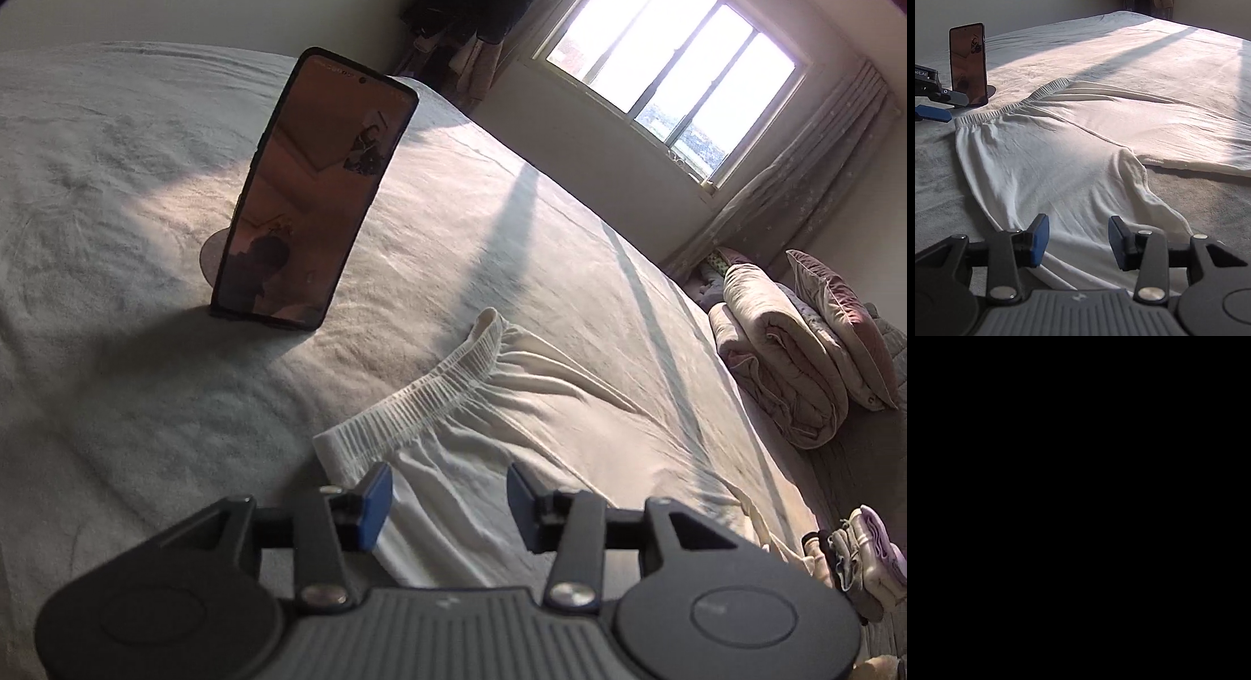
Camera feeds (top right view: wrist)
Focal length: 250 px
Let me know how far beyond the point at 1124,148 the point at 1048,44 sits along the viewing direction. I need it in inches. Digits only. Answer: 20.8
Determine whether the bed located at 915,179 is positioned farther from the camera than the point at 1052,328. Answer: yes
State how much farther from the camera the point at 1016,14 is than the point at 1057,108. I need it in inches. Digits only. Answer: 48.2
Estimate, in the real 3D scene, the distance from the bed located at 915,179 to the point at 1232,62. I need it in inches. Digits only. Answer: 34.1
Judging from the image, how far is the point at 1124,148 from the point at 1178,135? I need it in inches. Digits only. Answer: 3.3
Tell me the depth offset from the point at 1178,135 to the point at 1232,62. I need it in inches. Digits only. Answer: 12.9
